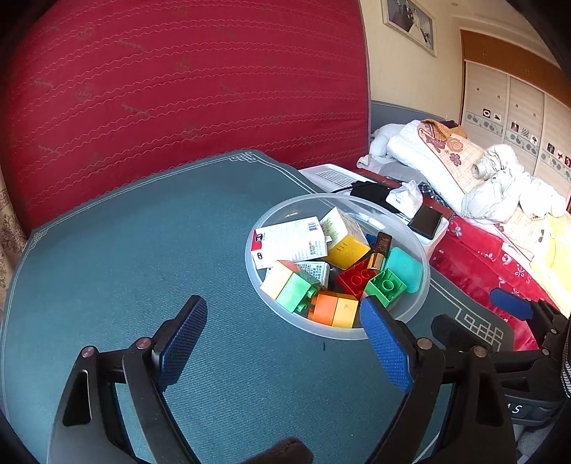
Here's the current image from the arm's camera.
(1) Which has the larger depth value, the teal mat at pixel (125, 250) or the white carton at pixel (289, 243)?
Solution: That would be the teal mat.
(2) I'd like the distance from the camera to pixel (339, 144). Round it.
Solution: 95 cm, roughly.
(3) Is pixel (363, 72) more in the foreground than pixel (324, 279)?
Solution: no
